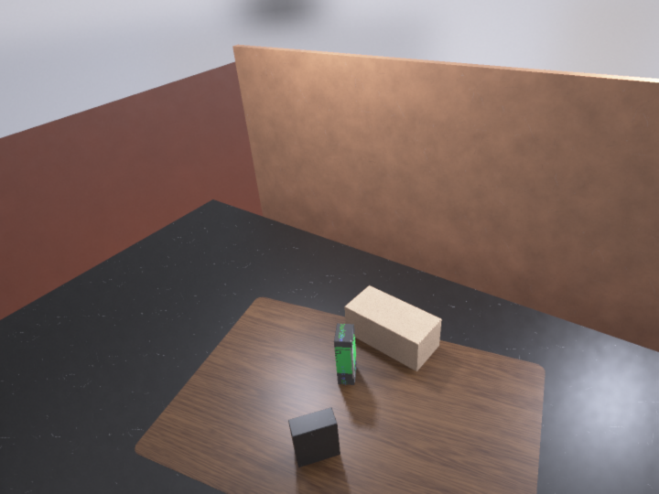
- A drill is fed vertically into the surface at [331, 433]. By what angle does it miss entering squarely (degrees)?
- approximately 90°
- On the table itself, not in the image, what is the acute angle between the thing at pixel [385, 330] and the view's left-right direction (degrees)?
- approximately 41°
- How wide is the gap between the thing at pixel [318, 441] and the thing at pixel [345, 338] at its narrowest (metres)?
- approximately 0.10 metres
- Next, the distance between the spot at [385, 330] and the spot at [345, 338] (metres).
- approximately 0.10 metres
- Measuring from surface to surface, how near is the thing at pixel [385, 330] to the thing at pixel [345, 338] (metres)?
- approximately 0.05 metres
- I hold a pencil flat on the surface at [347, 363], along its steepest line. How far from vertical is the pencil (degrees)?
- approximately 0°
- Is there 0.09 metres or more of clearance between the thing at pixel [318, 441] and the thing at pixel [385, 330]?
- yes
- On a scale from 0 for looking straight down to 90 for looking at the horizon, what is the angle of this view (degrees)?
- approximately 56°
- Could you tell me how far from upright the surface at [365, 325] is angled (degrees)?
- approximately 0°
